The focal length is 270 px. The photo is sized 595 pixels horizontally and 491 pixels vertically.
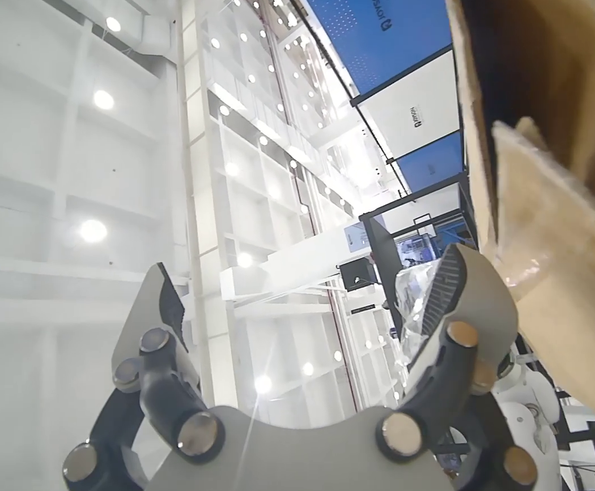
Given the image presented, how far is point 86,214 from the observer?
356.9 centimetres

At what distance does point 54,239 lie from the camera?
3.242 meters

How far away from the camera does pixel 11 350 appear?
2.554m

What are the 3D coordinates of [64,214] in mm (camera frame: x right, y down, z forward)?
(-2829, -350, 3383)

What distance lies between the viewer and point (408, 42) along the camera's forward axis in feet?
6.655

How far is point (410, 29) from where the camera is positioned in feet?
6.362

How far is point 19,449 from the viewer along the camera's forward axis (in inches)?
91.99

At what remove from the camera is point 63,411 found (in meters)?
2.689

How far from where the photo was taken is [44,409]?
259.0cm

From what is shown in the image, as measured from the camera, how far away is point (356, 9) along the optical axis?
1.812 meters
